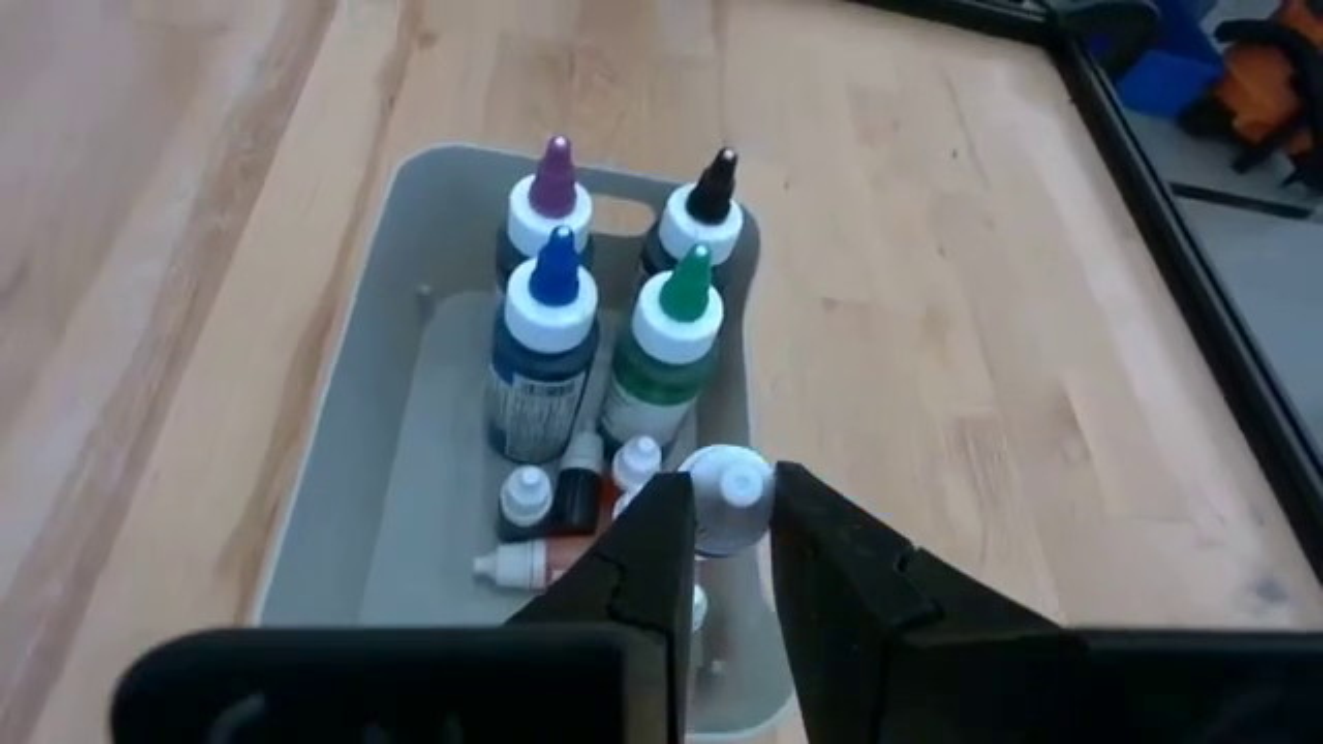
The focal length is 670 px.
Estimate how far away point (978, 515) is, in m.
0.312
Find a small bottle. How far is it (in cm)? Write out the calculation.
Position in the image: (548, 197)
Edge pixels: (506, 213), (589, 216)
Apparent span = sqrt((589 - 506)**2 + (216 - 213)**2) = 83 px
Physical span ~ 2.7 cm
Depth = focal length * physical span / apparent span = 670 * 2.7 / 83 = 21.8 cm
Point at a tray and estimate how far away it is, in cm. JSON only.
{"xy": [387, 519], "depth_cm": 25.0}
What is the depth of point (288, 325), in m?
0.283
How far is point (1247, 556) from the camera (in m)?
0.336
